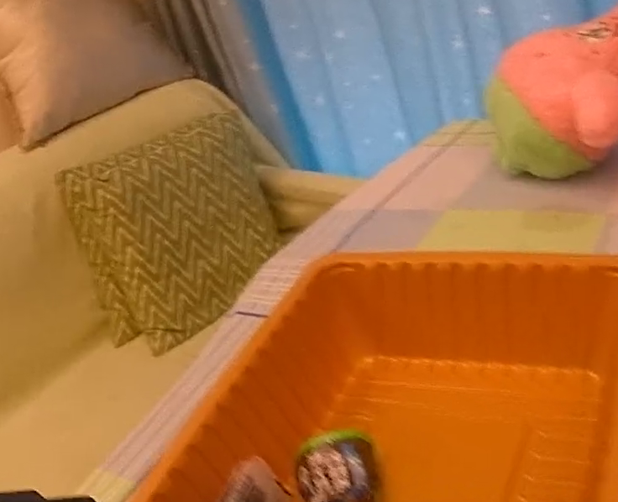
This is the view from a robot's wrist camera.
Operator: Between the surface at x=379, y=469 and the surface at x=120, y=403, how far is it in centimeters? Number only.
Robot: 88
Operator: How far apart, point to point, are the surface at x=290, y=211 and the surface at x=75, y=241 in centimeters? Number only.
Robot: 46
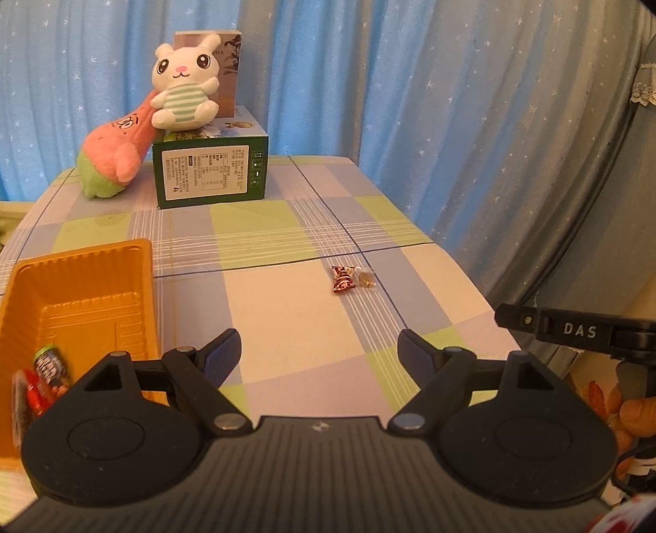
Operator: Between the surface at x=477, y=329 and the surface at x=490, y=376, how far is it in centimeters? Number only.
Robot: 37
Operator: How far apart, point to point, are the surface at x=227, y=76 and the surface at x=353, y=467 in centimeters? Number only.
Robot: 64
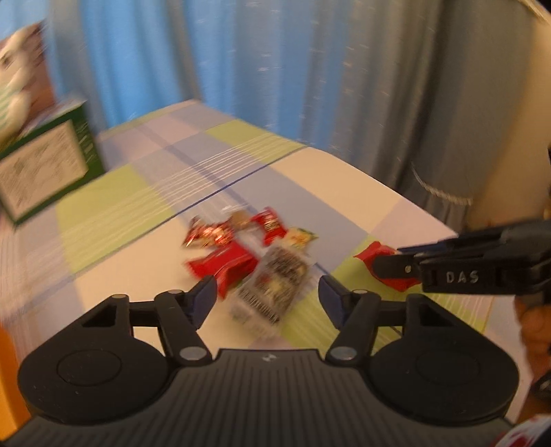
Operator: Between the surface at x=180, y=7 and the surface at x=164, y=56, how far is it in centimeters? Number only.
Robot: 15
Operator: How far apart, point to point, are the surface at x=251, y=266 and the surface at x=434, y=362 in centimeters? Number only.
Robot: 19
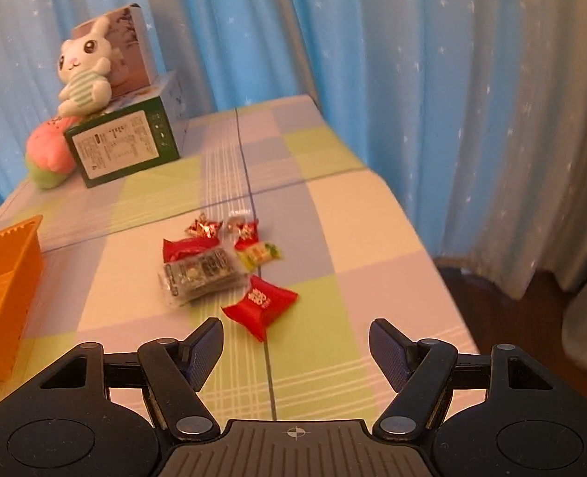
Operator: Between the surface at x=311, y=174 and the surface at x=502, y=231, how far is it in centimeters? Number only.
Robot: 86
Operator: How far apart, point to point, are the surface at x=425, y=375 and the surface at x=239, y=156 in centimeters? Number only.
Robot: 53
